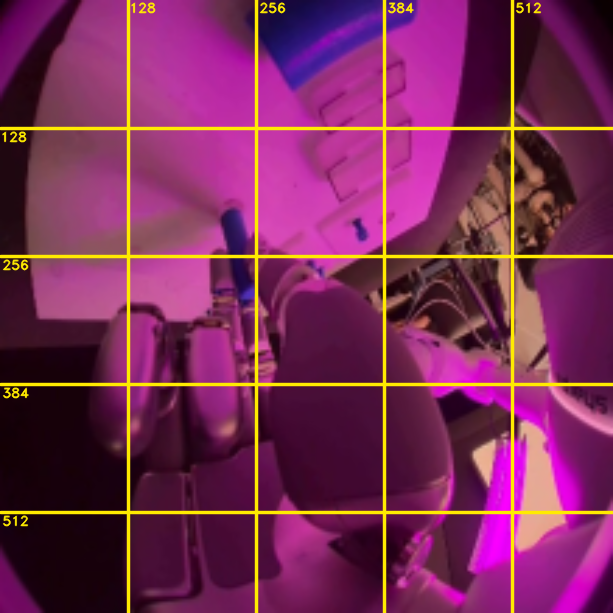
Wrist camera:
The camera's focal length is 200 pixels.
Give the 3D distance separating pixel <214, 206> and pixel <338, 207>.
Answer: 12.2 cm
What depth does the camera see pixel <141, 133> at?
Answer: 6.3 cm
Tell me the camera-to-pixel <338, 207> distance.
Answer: 19.5 cm
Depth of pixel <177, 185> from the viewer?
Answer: 10.1 cm
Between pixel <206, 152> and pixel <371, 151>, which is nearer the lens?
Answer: pixel <206, 152>
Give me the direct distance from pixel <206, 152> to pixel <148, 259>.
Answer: 9.6 cm
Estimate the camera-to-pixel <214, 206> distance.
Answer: 13.0 cm
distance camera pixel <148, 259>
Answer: 13.5 cm
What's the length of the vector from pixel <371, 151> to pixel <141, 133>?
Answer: 14.0 cm
